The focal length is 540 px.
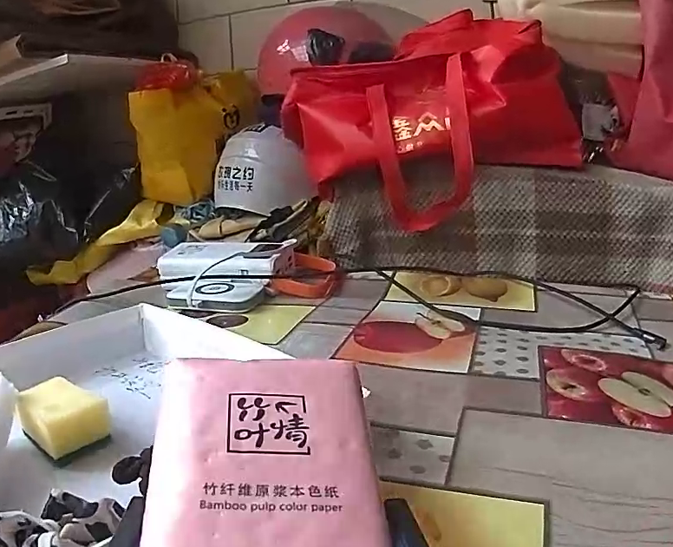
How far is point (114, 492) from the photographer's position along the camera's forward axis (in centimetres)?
24.0

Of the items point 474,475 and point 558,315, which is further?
point 558,315

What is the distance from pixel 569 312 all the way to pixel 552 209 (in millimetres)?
209

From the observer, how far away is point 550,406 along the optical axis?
326mm

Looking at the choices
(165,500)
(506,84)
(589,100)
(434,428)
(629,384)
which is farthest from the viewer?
(589,100)

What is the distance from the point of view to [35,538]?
0.16 m

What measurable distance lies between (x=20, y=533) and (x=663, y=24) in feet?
2.58

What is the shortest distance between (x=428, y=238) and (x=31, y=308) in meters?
0.90

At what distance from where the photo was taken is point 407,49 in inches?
29.99

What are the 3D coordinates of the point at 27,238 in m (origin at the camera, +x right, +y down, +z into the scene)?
(-0.590, -0.089, 0.914)

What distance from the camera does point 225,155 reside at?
3.007 ft

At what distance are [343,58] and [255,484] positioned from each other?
812mm

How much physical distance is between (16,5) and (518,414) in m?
0.91

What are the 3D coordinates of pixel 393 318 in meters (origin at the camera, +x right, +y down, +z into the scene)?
(0.053, 0.040, 0.494)

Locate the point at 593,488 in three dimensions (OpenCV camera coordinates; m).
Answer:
(0.140, 0.105, 0.243)

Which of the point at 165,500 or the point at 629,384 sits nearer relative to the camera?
the point at 165,500

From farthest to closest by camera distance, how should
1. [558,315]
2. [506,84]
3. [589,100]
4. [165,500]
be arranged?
[589,100]
[506,84]
[558,315]
[165,500]

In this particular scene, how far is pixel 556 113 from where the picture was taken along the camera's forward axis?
0.65 meters

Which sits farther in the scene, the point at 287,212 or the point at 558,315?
the point at 287,212

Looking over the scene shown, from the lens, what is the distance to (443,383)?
1.188ft

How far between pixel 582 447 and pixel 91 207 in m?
0.94

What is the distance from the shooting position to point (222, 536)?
0.09 metres

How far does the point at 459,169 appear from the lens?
63.0 cm
